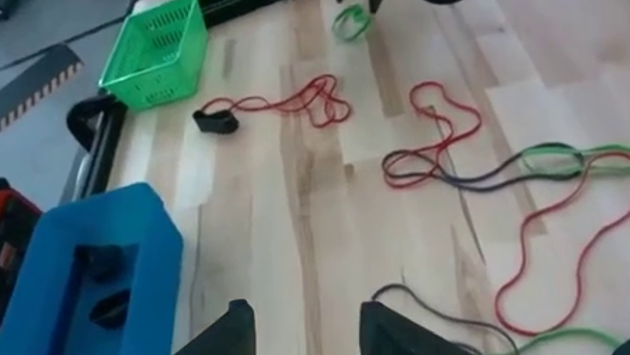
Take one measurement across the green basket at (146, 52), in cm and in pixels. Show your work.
Actual size ≈ 13.4 cm
Edges: (105, 68), (207, 40)
Size in the image = √((207 − 105)² + (68 − 40)²) = 106 px
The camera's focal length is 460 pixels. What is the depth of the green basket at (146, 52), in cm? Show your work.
Depth = focal length × actual size / size in the image = 460 × 13.4 / 106 = 58.2 cm
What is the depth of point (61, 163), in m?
2.258
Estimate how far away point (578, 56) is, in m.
0.374
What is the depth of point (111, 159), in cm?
54.5
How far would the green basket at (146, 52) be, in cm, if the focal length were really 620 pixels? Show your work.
Depth = focal length × actual size / size in the image = 620 × 13.4 / 106 = 78.4 cm
